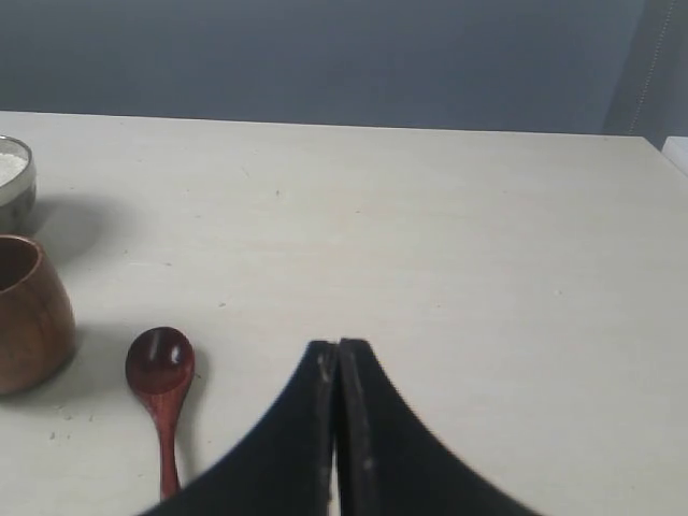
* **the spoon at [162, 390] left-right offset:** 10.4 cm left
* **the spoon at [162, 390] camera range:** 31.6 cm
* **the spoon at [162, 390] up/down offset (gripper frame):** 12.4 cm down
